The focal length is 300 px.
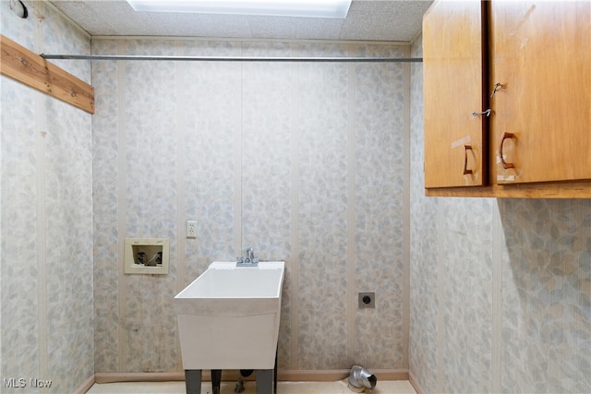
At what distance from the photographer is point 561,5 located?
61cm

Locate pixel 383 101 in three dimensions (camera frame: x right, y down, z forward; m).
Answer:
(0.65, -0.70, 2.23)

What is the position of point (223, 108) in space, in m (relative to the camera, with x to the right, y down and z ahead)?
(-0.52, -0.64, 2.20)

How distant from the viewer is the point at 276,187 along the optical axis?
7.27ft

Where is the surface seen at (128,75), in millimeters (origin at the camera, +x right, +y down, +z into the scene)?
(-1194, -873, 2170)

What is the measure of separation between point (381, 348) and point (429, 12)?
6.98ft

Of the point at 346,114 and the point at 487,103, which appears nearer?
the point at 487,103

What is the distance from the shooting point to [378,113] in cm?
223

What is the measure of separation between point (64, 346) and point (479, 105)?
8.29 ft

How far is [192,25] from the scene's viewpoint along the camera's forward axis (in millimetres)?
2035

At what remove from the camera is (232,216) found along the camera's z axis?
2.21m

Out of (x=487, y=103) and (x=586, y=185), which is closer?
(x=586, y=185)

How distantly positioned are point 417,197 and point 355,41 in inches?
48.1

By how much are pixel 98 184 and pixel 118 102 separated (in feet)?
1.98

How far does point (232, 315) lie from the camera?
4.67 feet

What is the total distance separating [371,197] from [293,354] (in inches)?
50.7

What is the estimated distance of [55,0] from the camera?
5.78ft

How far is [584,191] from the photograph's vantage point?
22.9 inches

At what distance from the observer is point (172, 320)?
7.22 feet

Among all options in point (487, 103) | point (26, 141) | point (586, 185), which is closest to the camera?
point (586, 185)

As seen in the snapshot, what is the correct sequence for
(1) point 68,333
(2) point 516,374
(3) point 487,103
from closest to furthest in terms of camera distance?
(3) point 487,103
(2) point 516,374
(1) point 68,333

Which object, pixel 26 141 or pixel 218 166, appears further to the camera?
pixel 218 166

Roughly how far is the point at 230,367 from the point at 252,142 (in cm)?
143
